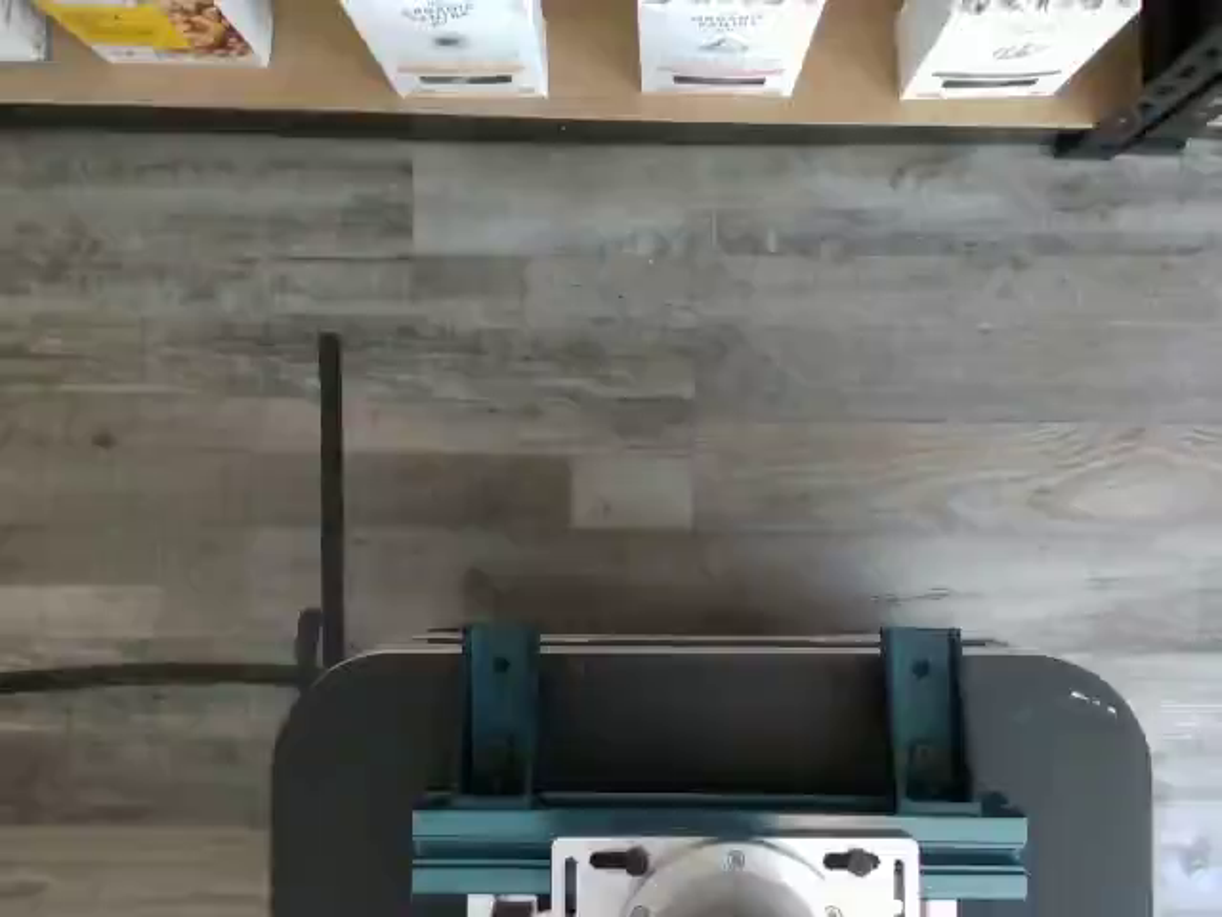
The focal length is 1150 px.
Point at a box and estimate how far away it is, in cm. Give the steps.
Pixel: (965, 48)
Edges: (898, 49), (1098, 49)
Size in the image = 1098 - 898 = 200 px
Real size ≈ 14.5 cm
Distance = focal length · real size / size in the image = 1150 · 14.5 / 200 = 83.4 cm
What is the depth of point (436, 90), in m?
0.907
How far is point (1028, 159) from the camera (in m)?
0.987
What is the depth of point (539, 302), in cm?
99.4
